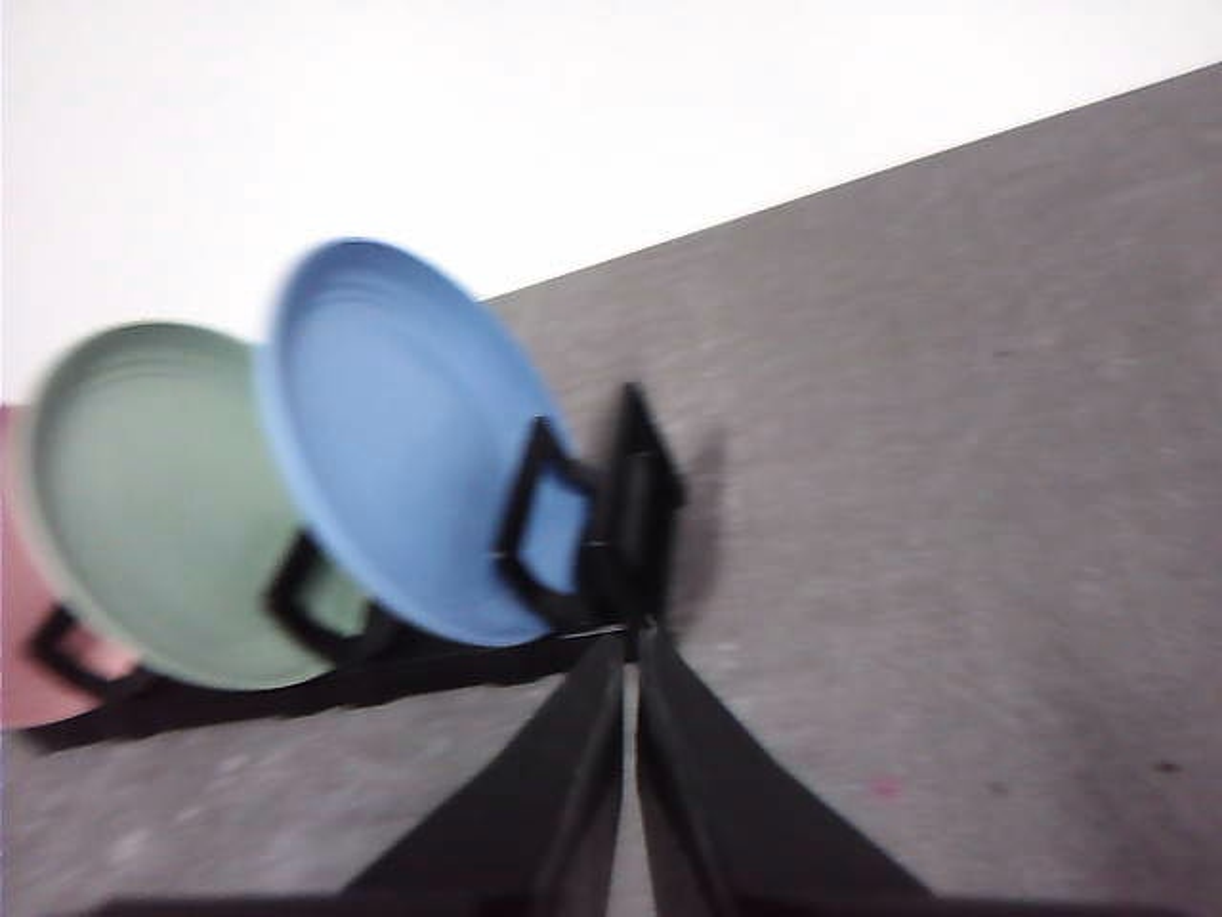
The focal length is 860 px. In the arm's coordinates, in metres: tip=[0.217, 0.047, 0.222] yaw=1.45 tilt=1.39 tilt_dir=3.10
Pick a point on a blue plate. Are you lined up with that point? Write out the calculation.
Blue plate: at (403, 430)
Where the gripper would land if it went straight down: below the picture
Offset right in the picture ≈ -0.145 m
Offset up in the picture ≈ 0.261 m
Picture right, in the arm's axes = (cos(yaw), sin(yaw)) = (cos(1.45), sin(1.45)) = (0.121, 0.993)
Picture up, in the arm's axes = (-sin(yaw), cos(yaw)) = (-0.993, 0.121)
Move = offset right * picture right + offset up * picture up = -0.145 * (0.121, 0.993) + 0.261 * (-0.993, 0.121) = (-0.277, -0.112) m
Target = tip + move = (0.217, 0.047) + (-0.277, -0.112) = (-0.060, -0.065) m
Length of the move = sqrt((-0.277)^2 + (-0.112)^2) = 0.299 m
Lined up (within 0.02 m)? 0.299 >= 0.02, so no
